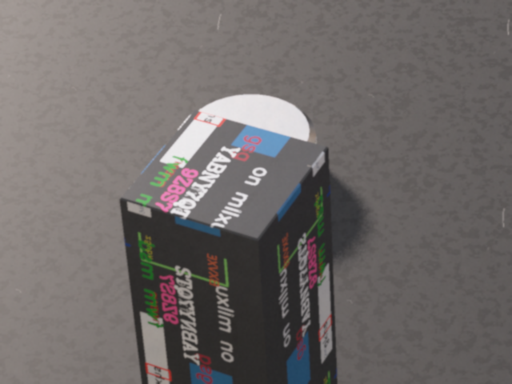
(1) please estimate depth for pixel (233, 134)
(Unit: inches) Round it. Leave out the unit.
Solution: 41
(2) Depth comparison between pixel (247, 119) and pixel (212, 186): which is farther?
Solution: pixel (247, 119)
(3) Please report the distance between the lens and pixel (296, 361). (Unit: inches) Round it. Leave out the unit.
Solution: 43
